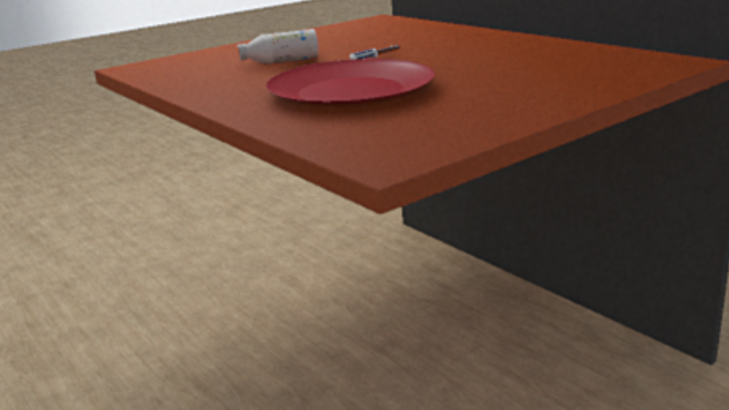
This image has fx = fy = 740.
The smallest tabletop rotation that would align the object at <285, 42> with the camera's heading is 75°.
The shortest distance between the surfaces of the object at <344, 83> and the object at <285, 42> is 12.1 centimetres.
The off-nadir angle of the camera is 66°.
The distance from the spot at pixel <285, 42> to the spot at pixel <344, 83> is 22.2 centimetres.
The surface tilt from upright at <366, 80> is 88°.
